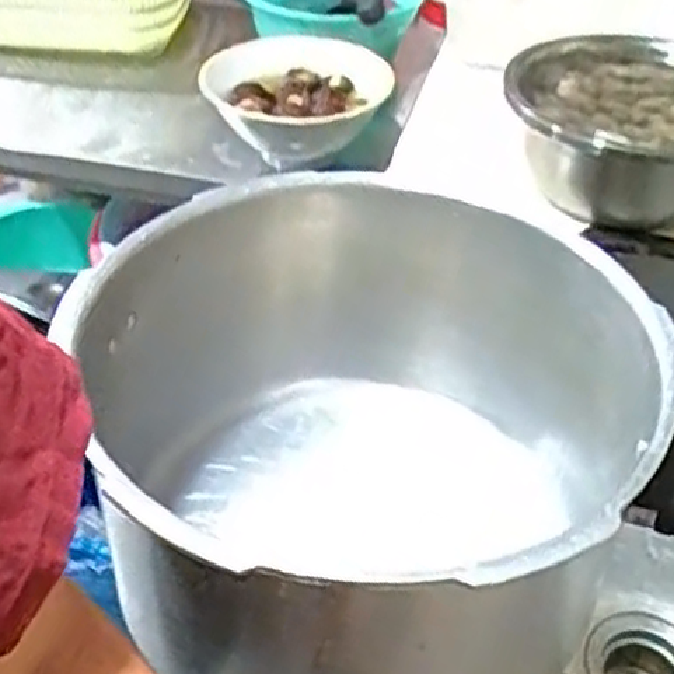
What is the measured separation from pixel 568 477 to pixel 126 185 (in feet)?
2.171

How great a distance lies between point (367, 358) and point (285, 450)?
84 mm

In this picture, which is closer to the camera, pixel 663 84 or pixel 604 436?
pixel 604 436

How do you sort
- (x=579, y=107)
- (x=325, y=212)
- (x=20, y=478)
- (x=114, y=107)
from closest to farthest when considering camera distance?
(x=20, y=478)
(x=325, y=212)
(x=579, y=107)
(x=114, y=107)

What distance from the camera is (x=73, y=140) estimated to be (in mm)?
1128

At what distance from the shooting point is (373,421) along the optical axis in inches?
26.65

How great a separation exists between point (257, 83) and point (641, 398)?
0.636 metres

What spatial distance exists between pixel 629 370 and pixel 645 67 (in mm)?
466

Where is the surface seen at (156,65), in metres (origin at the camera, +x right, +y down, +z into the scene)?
(-0.224, -0.337, 1.251)

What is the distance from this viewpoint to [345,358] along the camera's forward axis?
2.199 ft

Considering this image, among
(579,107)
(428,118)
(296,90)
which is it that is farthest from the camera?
(428,118)

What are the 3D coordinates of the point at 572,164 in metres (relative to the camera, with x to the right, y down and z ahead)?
(0.198, -0.145, 0.831)

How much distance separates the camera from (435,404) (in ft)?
2.209

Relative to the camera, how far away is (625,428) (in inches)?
22.39

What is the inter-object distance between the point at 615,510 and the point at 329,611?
0.124m

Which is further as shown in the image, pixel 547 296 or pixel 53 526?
pixel 547 296

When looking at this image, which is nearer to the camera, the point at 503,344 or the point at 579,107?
the point at 503,344

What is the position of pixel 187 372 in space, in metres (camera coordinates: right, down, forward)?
(-0.102, 0.024, 0.673)

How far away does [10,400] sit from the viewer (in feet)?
0.977

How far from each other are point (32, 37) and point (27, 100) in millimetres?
139

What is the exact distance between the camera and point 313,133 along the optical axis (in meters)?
1.030

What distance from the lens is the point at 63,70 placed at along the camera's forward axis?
4.067 feet

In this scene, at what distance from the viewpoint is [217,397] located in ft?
2.240
